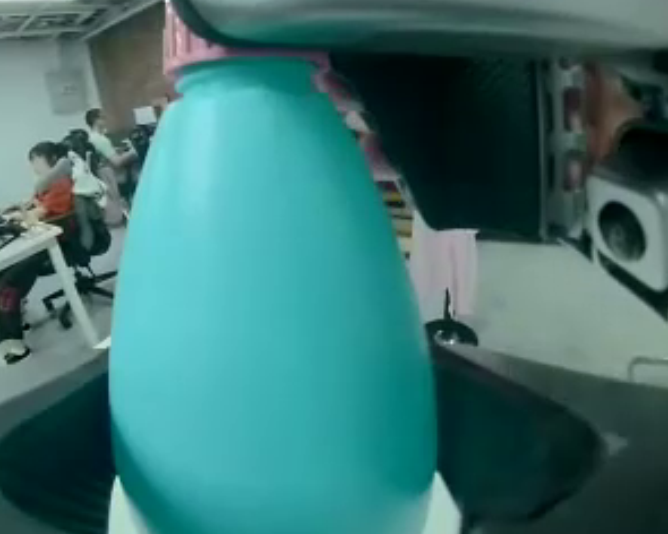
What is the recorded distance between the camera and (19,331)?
1651 mm

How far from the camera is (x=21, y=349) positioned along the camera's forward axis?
1.614 m

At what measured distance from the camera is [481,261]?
2.340 metres

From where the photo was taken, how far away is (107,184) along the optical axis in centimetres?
195.8

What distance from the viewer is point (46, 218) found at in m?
1.616
